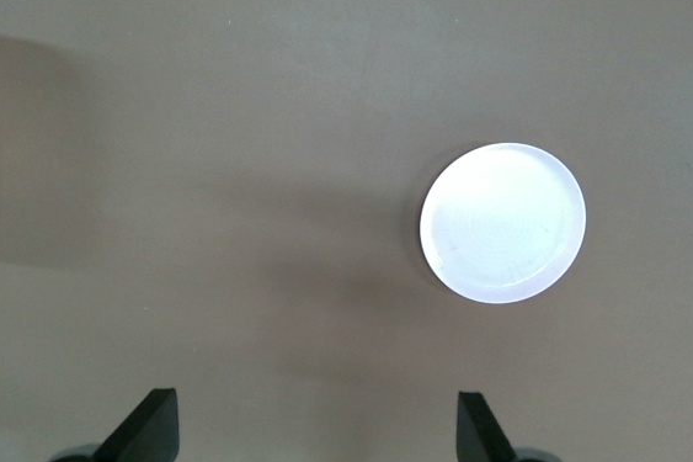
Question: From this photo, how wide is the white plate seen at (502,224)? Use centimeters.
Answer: 18.7 cm

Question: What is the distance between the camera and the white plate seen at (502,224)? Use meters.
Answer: 0.547 m

